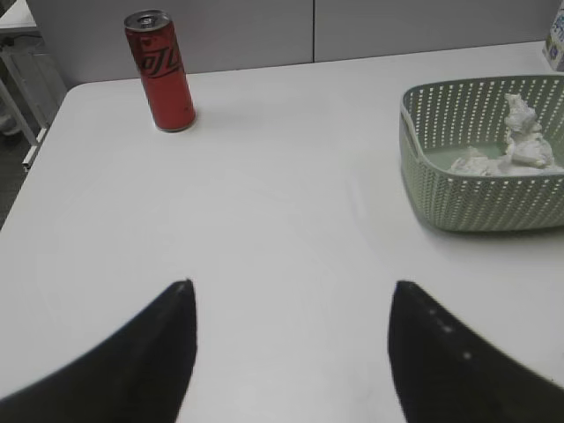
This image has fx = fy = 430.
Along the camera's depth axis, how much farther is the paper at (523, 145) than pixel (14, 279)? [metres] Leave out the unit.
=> 0.063
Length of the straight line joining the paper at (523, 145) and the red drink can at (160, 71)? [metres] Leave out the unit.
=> 0.416
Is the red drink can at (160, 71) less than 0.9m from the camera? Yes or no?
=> yes
